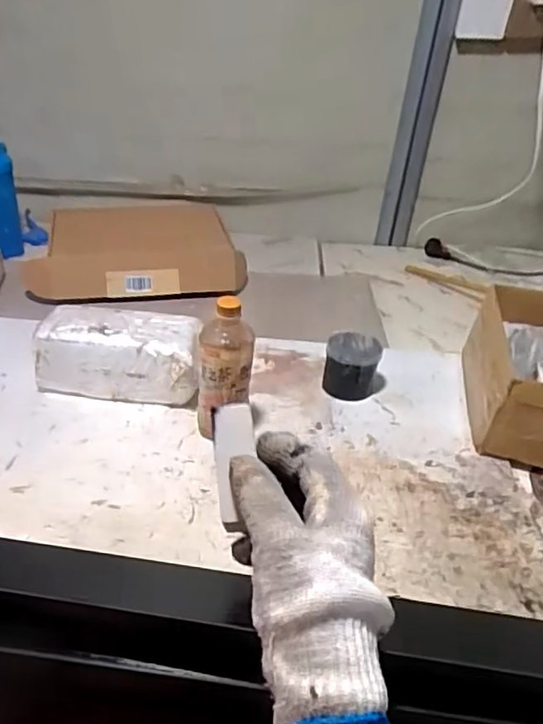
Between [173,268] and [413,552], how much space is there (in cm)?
76.2

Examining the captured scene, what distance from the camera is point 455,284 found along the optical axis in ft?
4.464

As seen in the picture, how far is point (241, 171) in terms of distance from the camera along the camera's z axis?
159.0 cm

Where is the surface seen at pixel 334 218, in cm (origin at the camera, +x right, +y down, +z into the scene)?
(14.1, -32.7, 153.3)

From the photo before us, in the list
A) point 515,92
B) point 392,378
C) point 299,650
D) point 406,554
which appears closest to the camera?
point 299,650

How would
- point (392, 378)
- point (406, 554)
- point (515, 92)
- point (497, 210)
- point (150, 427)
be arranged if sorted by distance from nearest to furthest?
point (406, 554) < point (150, 427) < point (392, 378) < point (515, 92) < point (497, 210)

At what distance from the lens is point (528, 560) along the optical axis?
691 mm

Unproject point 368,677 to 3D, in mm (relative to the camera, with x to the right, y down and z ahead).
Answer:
(43, 140, 255)

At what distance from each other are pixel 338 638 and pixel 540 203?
1437mm

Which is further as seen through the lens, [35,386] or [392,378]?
[392,378]

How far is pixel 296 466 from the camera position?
0.334 m

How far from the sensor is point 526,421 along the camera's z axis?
822 mm

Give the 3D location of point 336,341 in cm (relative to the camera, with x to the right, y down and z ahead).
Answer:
(9.5, -2.5, 94.6)

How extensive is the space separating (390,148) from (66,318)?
87.9 cm

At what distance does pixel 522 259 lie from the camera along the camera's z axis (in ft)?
5.127

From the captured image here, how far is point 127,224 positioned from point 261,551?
1128 millimetres

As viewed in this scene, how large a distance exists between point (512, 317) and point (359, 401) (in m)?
0.311

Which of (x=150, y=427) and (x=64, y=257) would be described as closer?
(x=150, y=427)

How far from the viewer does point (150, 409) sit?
89.6 cm

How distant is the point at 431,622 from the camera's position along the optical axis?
1.172ft

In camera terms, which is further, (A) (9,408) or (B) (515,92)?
(B) (515,92)

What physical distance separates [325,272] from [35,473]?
2.888ft

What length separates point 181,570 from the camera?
0.371 m
